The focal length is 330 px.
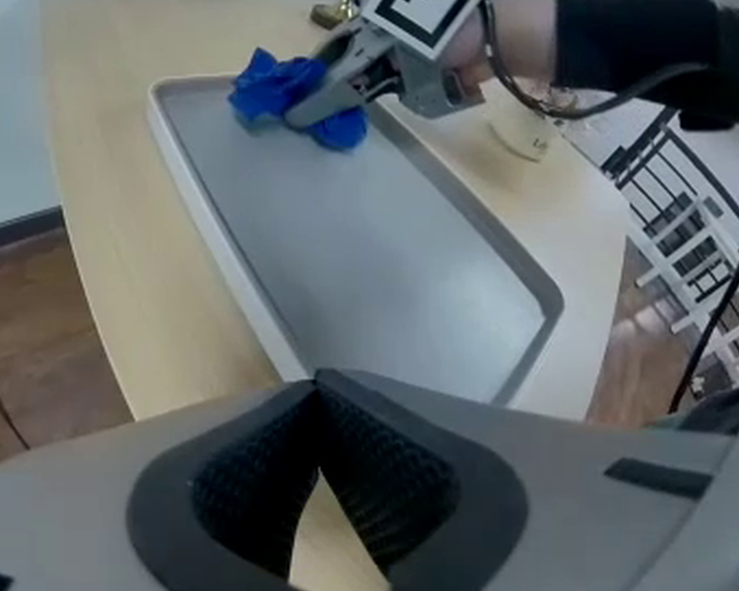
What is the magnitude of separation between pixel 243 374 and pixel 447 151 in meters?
0.392

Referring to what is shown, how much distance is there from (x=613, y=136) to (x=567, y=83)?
4.371 metres

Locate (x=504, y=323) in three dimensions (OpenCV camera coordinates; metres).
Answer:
(0.117, 0.027, 0.289)

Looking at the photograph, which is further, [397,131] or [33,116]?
[33,116]

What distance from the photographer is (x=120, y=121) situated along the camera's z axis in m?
0.214

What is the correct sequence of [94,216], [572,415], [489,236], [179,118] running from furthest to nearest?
[489,236], [572,415], [179,118], [94,216]

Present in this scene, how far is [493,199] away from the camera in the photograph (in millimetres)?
412

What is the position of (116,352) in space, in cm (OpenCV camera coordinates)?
(-13.7, 3.9, 15.4)

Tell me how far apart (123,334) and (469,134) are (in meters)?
0.541

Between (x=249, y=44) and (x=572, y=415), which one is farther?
(x=249, y=44)

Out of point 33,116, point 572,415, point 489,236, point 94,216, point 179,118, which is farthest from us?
point 33,116

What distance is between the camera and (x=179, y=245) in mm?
197

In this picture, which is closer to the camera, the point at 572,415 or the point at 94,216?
the point at 94,216

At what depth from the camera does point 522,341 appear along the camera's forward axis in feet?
0.949

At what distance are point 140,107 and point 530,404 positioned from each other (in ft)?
1.446

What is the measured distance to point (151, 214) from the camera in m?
0.196

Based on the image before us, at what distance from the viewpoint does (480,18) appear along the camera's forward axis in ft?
0.615

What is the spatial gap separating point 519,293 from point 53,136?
1.473 feet

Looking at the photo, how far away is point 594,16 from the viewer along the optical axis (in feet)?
0.593

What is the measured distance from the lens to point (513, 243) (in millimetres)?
330

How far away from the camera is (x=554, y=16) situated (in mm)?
189

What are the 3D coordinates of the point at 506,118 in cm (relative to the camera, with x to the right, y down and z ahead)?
(25.5, -29.8, 51.8)

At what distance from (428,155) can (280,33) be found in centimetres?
36.6
